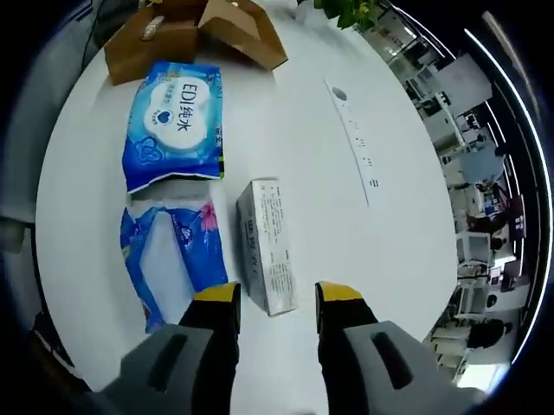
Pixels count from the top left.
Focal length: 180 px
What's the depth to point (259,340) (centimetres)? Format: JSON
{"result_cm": 17.4}

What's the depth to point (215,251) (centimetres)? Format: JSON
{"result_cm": 14.7}

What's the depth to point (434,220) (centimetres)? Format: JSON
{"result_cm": 39.4}

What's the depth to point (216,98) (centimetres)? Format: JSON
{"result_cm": 18.3}

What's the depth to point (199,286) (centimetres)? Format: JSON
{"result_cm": 12.3}

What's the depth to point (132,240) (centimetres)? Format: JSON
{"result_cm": 11.1}

